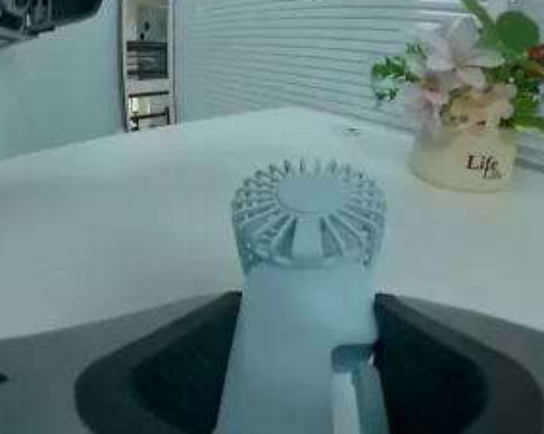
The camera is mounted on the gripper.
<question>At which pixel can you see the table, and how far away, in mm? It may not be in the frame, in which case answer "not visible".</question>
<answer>(79,210), 235 mm</answer>
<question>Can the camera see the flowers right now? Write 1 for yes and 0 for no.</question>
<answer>1</answer>
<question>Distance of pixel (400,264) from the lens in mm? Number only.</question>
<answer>189</answer>
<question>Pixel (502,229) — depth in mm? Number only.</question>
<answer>218</answer>
